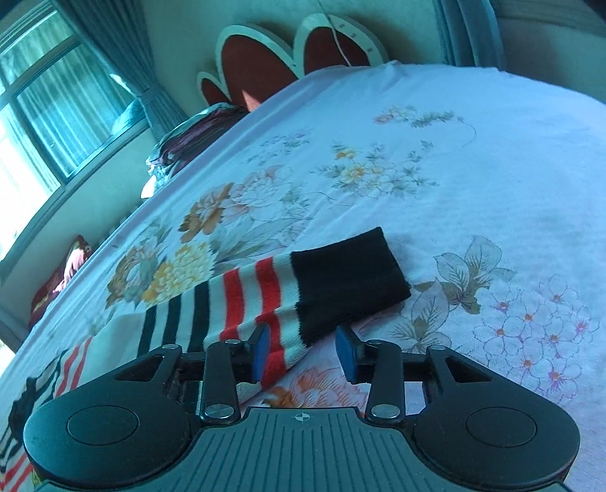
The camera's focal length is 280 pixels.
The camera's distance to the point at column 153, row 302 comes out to 30.5 cm.
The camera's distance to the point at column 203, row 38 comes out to 124.8 cm.
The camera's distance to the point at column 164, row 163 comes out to 97.8 cm.
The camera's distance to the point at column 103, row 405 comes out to 4.9 cm.
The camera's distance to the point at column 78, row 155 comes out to 142.3 cm.
